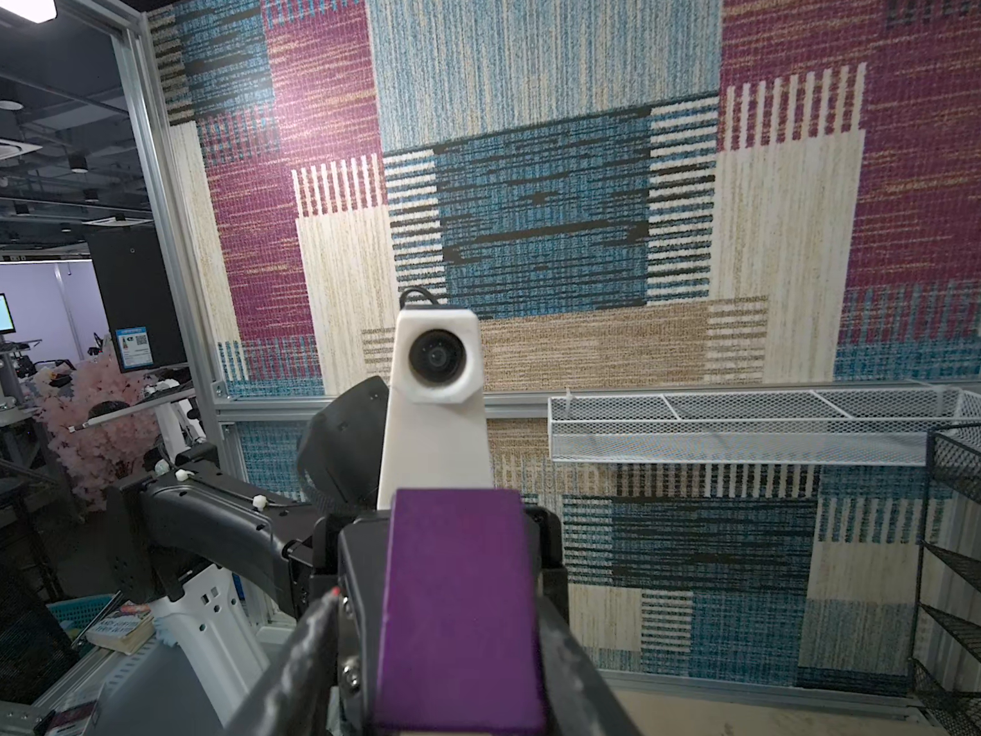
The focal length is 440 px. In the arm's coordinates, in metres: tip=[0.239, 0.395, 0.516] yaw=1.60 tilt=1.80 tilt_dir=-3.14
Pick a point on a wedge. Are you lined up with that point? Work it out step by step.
Wedge: pixel (456, 601)
Going straight down, the gripper lands at: (426, 627)
Gap right in the picture: about 0.007 m
Gap up in the picture: about -0.006 m, ignoring height (the point only appears above the landing spot because of the viewpoint)
Picture right, in the arm's axes = (cos(yaw), sin(yaw)) = (cos(1.60), sin(1.60)) = (-0.029, 1.000)
Picture up, in the arm's axes = (-sin(yaw), cos(yaw)) = (-1.000, -0.029)
Move = gap right * picture right + gap up * picture up = 0.007 * (-0.029, 1.000) + (-0.006) * (-1.000, -0.029) = (0.006, 0.007) m
Goal = tip + move = (0.239, 0.395) + (0.006, 0.007) = (0.245, 0.402) m
Length of the move = sqrt(0.006^2 + 0.007^2) = 0.009 m
Lined up (within 0.02 m)? 0.009 < 0.02, so yes
